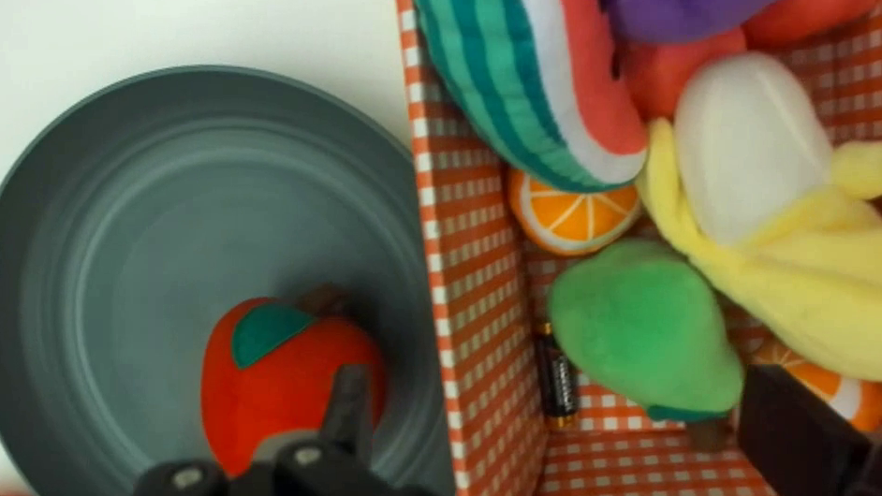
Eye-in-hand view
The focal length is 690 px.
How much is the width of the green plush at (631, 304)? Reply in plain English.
The green plush at (631, 304) has a width of 54 millimeters.
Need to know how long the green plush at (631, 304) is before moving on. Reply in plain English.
The estimated length of the green plush at (631, 304) is 78 millimeters.
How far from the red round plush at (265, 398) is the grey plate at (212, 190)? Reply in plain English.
Between the grey plate at (212, 190) and the red round plush at (265, 398), the distance is 118 millimeters.
